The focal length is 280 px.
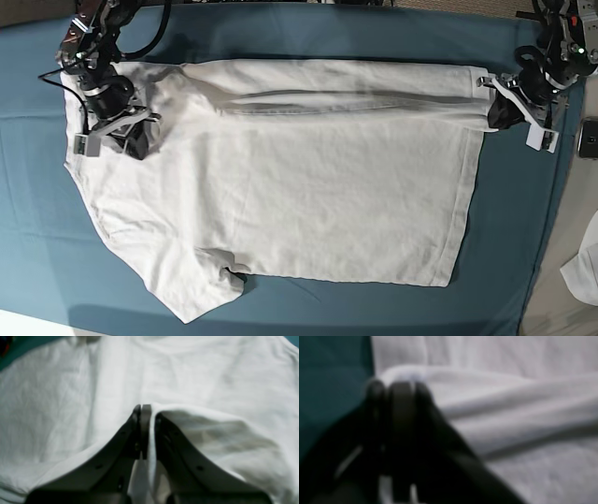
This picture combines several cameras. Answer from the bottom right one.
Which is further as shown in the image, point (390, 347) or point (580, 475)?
point (580, 475)

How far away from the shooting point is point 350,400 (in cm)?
13.9

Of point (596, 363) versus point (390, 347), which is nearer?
point (390, 347)

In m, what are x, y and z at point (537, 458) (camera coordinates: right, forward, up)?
(0.050, 0.177, -0.023)

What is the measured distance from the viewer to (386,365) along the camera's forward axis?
14.8 cm

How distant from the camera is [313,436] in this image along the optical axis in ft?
0.430

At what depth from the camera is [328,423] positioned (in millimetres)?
134

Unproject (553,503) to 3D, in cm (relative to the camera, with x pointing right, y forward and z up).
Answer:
(6.0, 17.9, -5.0)

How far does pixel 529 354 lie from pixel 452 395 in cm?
6.1

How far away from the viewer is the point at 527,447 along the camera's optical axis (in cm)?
17.2

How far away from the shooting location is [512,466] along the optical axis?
168 millimetres

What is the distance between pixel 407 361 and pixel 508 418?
0.064m

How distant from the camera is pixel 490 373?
0.169 m

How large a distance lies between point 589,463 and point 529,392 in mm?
62

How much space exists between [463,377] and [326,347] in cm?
7.5

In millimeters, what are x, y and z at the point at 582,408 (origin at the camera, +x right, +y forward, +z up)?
(79, 188, 7)

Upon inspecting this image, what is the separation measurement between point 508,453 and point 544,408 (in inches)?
1.36

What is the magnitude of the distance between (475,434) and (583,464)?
0.259 ft

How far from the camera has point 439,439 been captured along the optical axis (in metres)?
0.081

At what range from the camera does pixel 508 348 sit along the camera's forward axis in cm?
17.6
